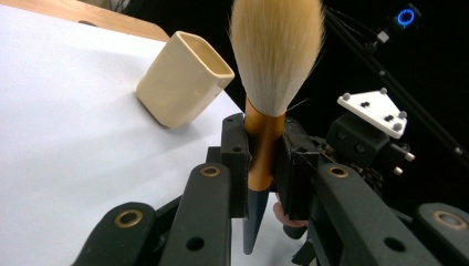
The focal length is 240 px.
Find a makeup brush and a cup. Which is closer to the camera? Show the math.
Makeup brush: pixel (275, 24), depth ≈ 7.3 cm
Cup: pixel (189, 74), depth ≈ 29.7 cm
Compare the depths: 7.3 < 29.7
Answer: makeup brush
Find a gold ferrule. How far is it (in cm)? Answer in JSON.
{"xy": [262, 125], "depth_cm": 9.3}
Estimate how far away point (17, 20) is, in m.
0.281
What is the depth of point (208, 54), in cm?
36.0
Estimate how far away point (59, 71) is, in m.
0.275
